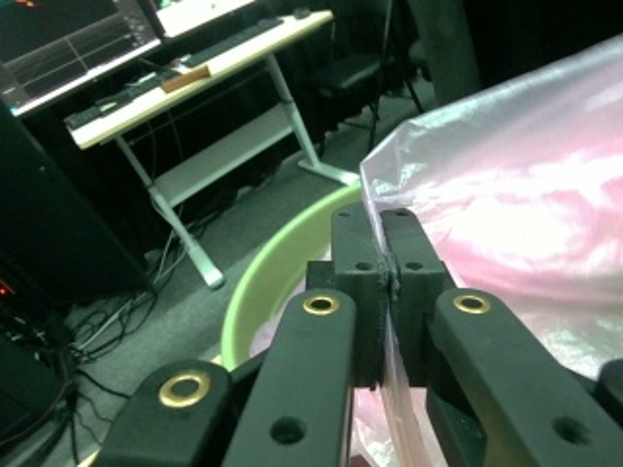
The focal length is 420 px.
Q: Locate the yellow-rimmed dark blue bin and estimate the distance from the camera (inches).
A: I don't see the yellow-rimmed dark blue bin anywhere in the frame.
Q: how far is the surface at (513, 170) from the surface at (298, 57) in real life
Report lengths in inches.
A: The real-world distance between the surface at (298, 57) and the surface at (513, 170) is approximately 83.6 inches.
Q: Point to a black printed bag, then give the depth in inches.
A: I can't see the black printed bag here.
